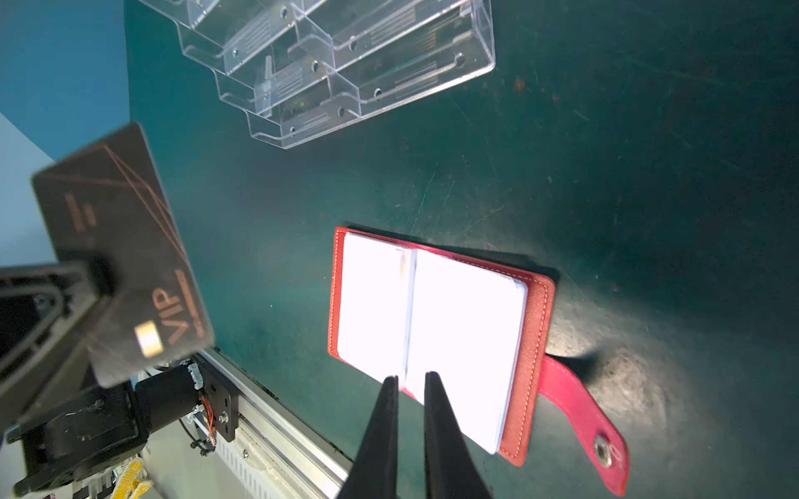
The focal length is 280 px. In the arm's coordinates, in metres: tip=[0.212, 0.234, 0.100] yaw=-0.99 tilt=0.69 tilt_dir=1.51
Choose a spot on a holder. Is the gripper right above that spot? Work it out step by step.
Holder: at (432, 328)
Going straight down, the gripper lands at: (478, 323)
Gap right in the image ≈ -0.032 m
Gap up in the image ≈ -0.012 m
Image right, in the arm's axes = (cos(yaw), sin(yaw)) = (cos(-0.99), sin(-0.99)) = (0.549, -0.836)
Image up, in the arm's axes = (-sin(yaw), cos(yaw)) = (0.836, 0.549)
Move = gap right × image right + gap up × image up = -0.032 × (0.549, -0.836) + (-0.012) × (0.836, 0.549) = (-0.028, 0.020) m
New position = tip + move = (0.212, 0.234) + (-0.028, 0.020) = (0.184, 0.254) m
Length of the move = √((-0.028)² + 0.020²) = 0.034 m
Lined up (within 0.02 m)? 0.034 ≥ 0.02, so no
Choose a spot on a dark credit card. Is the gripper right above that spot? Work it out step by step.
Dark credit card: at (121, 259)
Going straight down, the gripper lands at: (478, 323)
Gap right in the image ≈ -0.092 m
Gap up in the image ≈ 0.041 m
Image right, in the arm's axes = (cos(yaw), sin(yaw)) = (cos(-0.99), sin(-0.99)) = (0.549, -0.836)
Image up, in the arm's axes = (-sin(yaw), cos(yaw)) = (0.836, 0.549)
Move = gap right × image right + gap up × image up = -0.092 × (0.549, -0.836) + 0.041 × (0.836, 0.549) = (-0.016, 0.099) m
New position = tip + move = (0.212, 0.234) + (-0.016, 0.099) = (0.196, 0.333) m
Length of the move = √((-0.016)² + 0.099²) = 0.100 m
Lined up (within 0.02 m)? 0.100 ≥ 0.02, so no
